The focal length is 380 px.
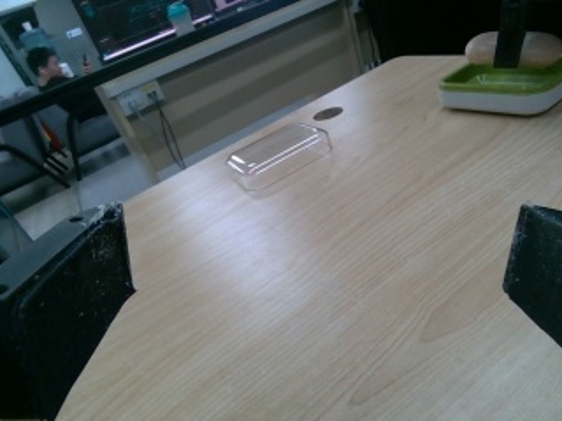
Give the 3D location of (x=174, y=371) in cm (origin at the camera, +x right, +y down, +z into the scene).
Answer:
(-8.0, 12.1, 28.5)

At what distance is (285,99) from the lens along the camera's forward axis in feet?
6.10

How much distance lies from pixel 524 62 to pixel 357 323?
34.3cm

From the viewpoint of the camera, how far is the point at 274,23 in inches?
65.14

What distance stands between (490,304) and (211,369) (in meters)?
0.20

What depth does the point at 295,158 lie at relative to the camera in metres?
0.52

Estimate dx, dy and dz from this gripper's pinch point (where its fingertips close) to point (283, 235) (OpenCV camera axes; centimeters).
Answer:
(-0.6, 2.3, 27.2)

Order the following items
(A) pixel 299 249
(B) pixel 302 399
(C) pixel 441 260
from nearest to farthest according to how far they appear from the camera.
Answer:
1. (B) pixel 302 399
2. (C) pixel 441 260
3. (A) pixel 299 249

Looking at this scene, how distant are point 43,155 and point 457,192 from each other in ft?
9.79

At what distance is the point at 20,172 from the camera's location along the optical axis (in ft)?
8.55

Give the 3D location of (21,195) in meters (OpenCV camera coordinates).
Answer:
(-2.080, -0.120, 3.022)

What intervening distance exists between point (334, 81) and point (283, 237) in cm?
171.8

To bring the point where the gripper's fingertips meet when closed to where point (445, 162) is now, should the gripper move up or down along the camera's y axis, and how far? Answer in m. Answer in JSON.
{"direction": "up", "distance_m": 0.053}

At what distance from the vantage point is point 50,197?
2.76 m

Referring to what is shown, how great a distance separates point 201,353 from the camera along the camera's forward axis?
0.29 m

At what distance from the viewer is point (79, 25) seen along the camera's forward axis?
9.995 feet

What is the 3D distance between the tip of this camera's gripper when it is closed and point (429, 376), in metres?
0.16

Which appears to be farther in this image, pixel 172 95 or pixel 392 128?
pixel 172 95

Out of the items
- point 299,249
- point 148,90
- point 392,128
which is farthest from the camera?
point 148,90

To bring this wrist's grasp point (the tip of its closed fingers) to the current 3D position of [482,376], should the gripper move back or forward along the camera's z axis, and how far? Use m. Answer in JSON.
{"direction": "forward", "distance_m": 0.100}

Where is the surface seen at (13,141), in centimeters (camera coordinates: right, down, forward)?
(-181.2, -47.0, 254.5)

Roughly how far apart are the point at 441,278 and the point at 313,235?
5.03 inches

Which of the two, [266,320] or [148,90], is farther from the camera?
[148,90]

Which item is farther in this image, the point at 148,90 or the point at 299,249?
the point at 148,90

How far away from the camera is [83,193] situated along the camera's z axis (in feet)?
8.40

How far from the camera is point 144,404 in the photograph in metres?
0.27

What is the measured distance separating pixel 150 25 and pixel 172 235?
10.625 ft
